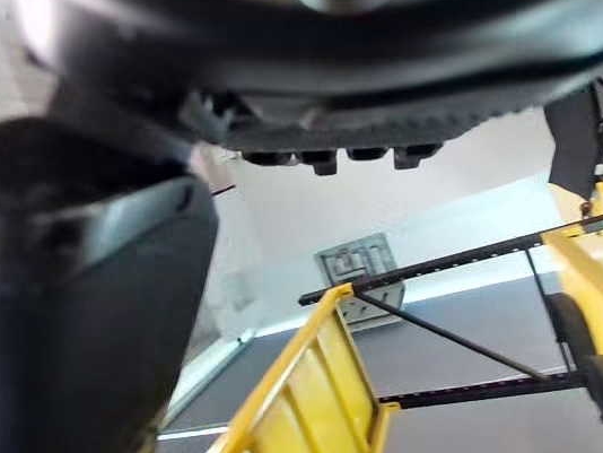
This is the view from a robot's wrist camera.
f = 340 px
**Question:** Would you say the point at (99, 28) lies more than 0.03 m from where the camera is?
**Answer:** yes

**Question:** Would you say the point at (306, 102) lies more than 0.1 m from where the camera is?
**Answer:** no

**Question:** Would you say the point at (130, 182) lies more than 0.02 m from where the camera is?
**Answer:** yes

**Question:** Would you say the point at (210, 236) lies more than 0.04 m from where the camera is?
**Answer:** yes

**Question:** Would you say the point at (29, 415) lies more than 0.03 m from where the camera is?
**Answer:** yes

**Question:** Would you say the point at (95, 216) lies more than 0.1 m from where the camera is?
**Answer:** no

**Question:** I'd like the distance from the camera to the point at (317, 42).
**Answer:** 0.044 m

**Question:** What is the true 3D distance from the point at (130, 182) to the point at (317, 42)?
**Answer:** 0.031 m

